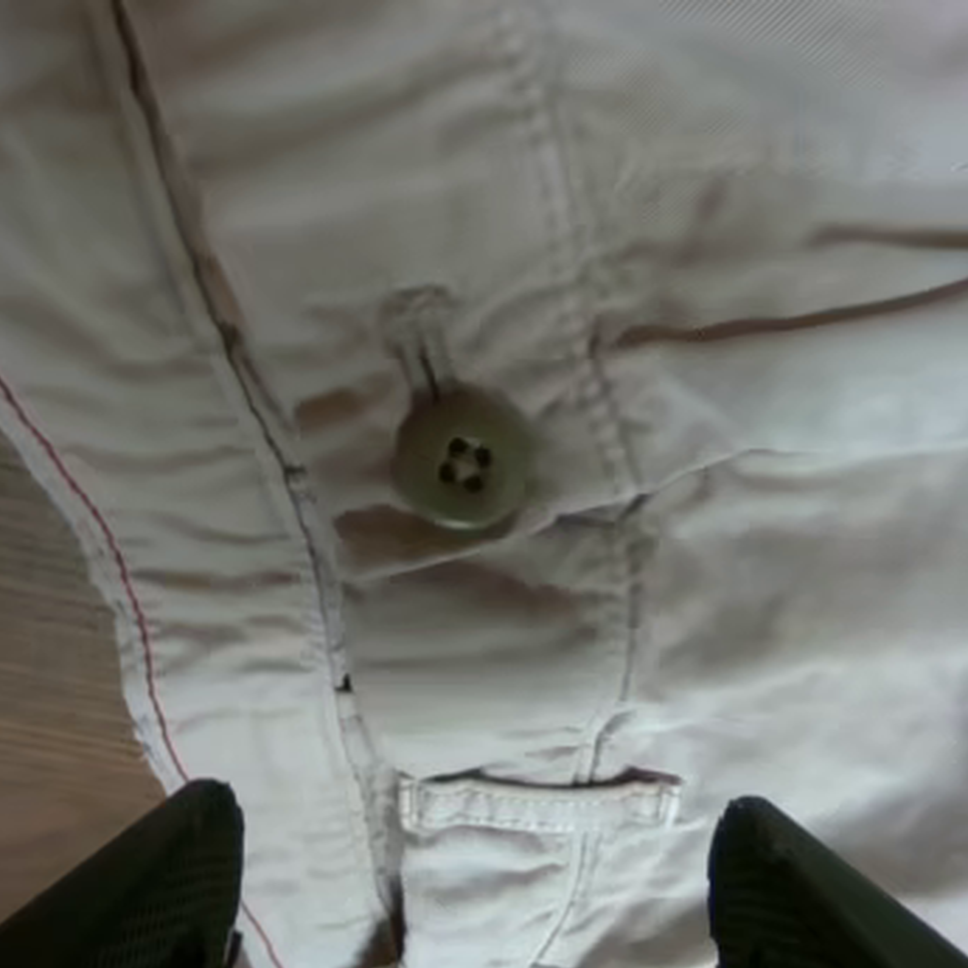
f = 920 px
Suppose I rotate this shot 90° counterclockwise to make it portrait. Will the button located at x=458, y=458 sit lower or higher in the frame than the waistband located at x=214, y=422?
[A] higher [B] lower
A
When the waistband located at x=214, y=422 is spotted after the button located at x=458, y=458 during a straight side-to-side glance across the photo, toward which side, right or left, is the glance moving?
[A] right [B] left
B
